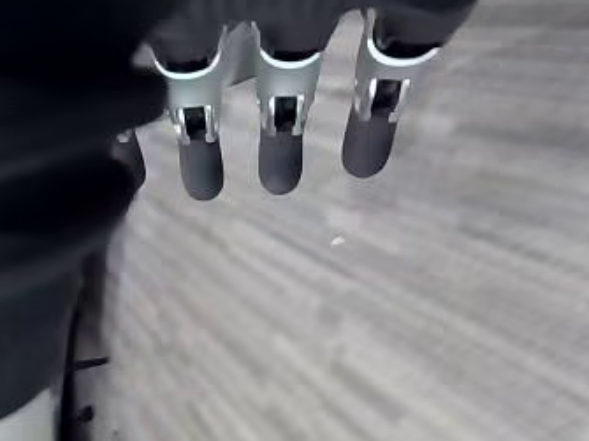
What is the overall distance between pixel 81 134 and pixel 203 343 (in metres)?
1.383

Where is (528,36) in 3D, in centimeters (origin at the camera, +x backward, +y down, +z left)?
(-72.5, -20.9, -26.1)

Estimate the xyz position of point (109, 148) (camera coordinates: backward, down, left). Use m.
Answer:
(-0.077, -0.010, 0.026)

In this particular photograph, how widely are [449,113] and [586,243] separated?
24.8cm

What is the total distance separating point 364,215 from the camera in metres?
0.935

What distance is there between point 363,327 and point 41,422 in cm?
85.8

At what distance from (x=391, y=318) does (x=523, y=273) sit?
218 millimetres

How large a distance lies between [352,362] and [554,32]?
535 millimetres

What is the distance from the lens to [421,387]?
83.0 centimetres

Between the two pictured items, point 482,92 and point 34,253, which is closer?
point 34,253

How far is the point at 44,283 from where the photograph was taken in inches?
2.67

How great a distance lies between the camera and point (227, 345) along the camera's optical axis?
128.0cm

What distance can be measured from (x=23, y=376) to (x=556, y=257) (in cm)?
69.5

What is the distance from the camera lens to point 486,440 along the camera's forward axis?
75.0 cm

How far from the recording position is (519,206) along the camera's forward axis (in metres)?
0.723

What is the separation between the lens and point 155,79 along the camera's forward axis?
0.242 feet

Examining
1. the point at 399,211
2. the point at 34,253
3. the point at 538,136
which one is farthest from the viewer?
the point at 399,211

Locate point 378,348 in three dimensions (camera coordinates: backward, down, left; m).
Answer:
(-0.893, 0.202, -0.129)

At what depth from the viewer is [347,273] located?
959 millimetres

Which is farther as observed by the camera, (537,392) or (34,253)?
(537,392)

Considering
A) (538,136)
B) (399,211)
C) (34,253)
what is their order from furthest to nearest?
1. (399,211)
2. (538,136)
3. (34,253)

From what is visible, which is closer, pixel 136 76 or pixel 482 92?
pixel 136 76

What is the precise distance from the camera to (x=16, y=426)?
81 millimetres
